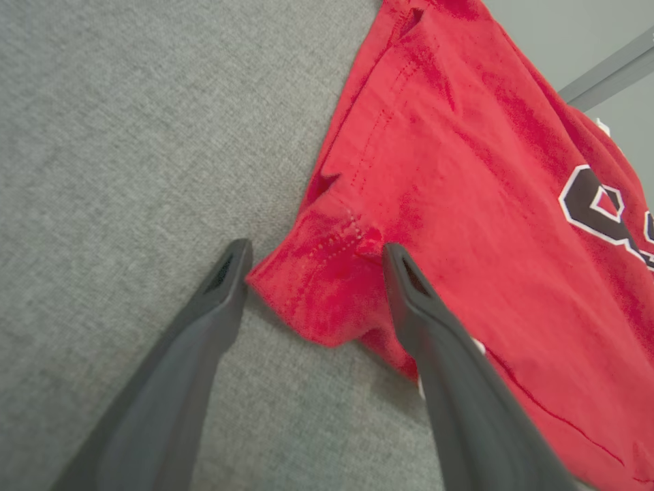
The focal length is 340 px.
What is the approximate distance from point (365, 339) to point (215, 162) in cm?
6.9

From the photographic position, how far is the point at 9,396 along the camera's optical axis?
60 millimetres

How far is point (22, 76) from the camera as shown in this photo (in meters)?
0.07

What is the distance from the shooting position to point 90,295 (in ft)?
0.23

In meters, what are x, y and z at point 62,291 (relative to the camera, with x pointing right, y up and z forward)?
(-0.057, -0.010, 0.068)

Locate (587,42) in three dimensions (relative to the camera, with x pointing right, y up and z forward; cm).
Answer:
(42.4, 32.9, 53.3)

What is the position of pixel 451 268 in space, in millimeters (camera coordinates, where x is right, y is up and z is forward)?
(47, -9, 128)

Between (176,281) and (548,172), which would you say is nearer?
(176,281)

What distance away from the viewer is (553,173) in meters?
0.19

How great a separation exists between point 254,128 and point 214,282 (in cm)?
5.2

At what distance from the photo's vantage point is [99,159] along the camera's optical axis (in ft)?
0.26

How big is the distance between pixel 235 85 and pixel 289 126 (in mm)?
22

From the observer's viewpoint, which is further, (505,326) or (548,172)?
(548,172)

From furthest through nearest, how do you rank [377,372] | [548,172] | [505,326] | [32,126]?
[548,172] > [505,326] > [377,372] > [32,126]

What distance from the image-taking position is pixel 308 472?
8.4cm

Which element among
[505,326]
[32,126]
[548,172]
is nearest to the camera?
[32,126]

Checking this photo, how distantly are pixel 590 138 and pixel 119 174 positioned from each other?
0.27m

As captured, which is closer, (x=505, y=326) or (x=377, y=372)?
(x=377, y=372)

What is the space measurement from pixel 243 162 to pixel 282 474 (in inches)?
3.29

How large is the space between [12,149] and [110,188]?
0.02 meters

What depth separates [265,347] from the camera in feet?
0.29

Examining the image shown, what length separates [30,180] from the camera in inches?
2.73

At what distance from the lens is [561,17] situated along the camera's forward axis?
1.691ft
